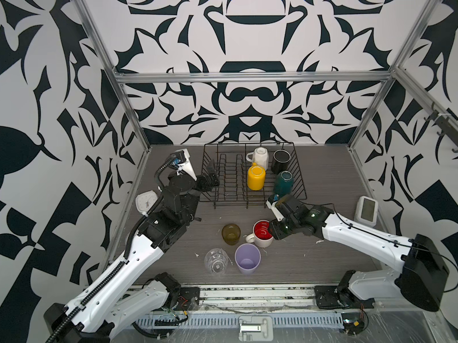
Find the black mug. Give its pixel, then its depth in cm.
(281, 158), 101.8 cm
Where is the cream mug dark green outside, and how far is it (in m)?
(284, 179), 0.921 m
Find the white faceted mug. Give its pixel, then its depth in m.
(260, 155), 1.012 m
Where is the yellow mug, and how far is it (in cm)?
(256, 173), 95.8 cm
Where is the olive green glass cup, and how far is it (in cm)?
(231, 233), 89.5 cm
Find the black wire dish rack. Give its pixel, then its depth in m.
(254, 171), 0.960 m
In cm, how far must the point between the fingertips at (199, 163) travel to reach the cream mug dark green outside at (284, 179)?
39.8
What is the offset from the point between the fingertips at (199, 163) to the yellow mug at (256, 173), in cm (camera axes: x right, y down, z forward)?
20.3, 4.0, 26.4
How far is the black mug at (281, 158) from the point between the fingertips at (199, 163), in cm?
46.0
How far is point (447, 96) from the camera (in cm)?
70.8
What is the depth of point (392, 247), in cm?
45.6
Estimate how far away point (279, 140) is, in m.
1.266
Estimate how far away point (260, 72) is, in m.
0.949
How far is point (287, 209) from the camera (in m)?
0.646
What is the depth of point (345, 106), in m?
1.099
